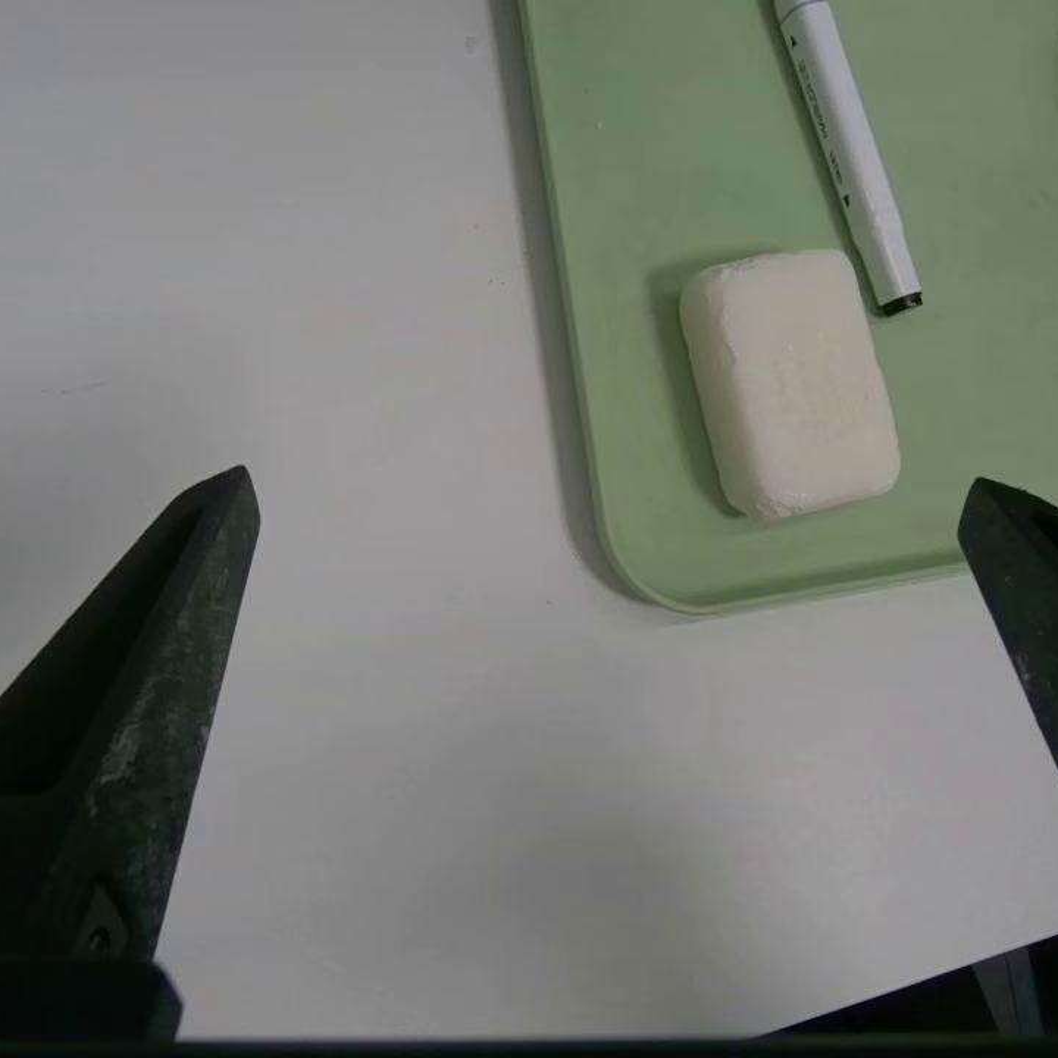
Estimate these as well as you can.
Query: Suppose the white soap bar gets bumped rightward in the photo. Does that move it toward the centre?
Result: no
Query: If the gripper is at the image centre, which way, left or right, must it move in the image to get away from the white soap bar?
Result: left
